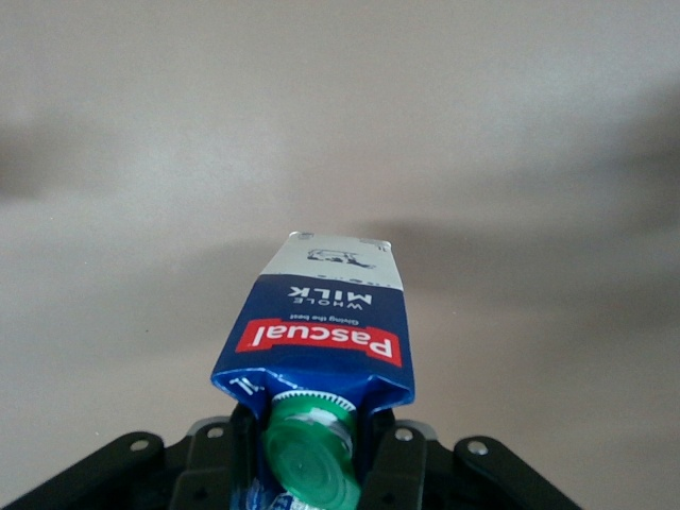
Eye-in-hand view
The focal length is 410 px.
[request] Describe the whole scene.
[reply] A blue and white Pascual whole milk carton appears upside down in the view, with its green cap toward the camera. Its capped end sits between two black gripper jaws at the bottom of the picture. Behind it is a plain greyish-beige surface with soft shadows.
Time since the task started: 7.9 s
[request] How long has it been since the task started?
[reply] It has been 7.9 seconds since the task started.
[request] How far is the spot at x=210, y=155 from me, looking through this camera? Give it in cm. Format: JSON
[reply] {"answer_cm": 43.1}
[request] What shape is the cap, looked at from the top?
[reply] Round, like a disc.
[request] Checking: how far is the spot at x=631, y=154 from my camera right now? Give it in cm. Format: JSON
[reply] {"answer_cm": 41.9}
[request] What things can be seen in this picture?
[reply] A milk carton with a screw cap and the two black jaws of a gripper are in view, over a plain pale surface.
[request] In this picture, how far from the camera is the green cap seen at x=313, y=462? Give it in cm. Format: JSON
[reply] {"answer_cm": 11.7}
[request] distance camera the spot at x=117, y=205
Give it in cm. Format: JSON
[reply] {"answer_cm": 44.4}
